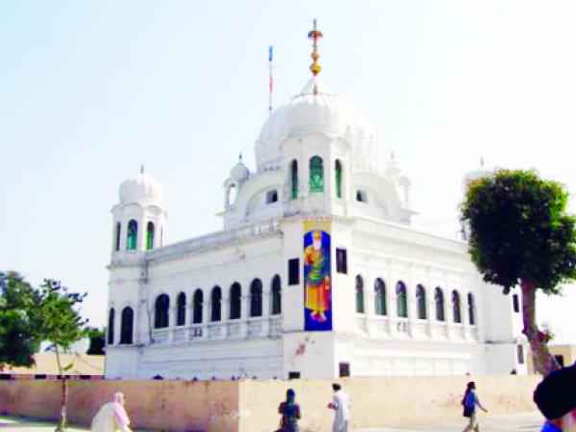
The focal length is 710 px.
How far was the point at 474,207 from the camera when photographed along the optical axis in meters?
24.0

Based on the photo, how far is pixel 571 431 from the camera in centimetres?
319

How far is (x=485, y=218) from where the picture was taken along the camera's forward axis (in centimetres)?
2381

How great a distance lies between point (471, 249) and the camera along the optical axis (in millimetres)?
24534

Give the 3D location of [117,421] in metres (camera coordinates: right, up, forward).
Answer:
(-2.35, -2.84, 9.82)

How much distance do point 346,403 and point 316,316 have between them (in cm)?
1212

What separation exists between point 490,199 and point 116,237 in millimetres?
20868

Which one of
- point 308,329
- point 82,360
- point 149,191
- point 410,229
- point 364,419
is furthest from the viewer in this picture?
point 82,360

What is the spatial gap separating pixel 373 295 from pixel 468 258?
7.66m

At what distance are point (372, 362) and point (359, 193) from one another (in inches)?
393

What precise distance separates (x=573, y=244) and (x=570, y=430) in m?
21.8

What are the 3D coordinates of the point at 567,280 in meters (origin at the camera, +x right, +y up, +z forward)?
(9.46, -2.17, 23.68)

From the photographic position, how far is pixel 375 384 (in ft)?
69.8

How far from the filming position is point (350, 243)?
1114 inches

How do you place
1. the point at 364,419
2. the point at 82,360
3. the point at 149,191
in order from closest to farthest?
1. the point at 364,419
2. the point at 149,191
3. the point at 82,360

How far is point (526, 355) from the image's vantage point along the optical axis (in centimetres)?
3639

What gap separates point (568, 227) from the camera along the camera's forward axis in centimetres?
2348

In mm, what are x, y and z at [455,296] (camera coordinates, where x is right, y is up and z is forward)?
(8040, -3857, 33694)

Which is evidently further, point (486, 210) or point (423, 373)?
point (423, 373)

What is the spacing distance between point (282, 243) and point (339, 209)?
2690 mm

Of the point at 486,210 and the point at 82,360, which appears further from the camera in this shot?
the point at 82,360

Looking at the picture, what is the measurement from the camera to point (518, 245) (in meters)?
23.1

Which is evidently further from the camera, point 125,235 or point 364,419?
point 125,235
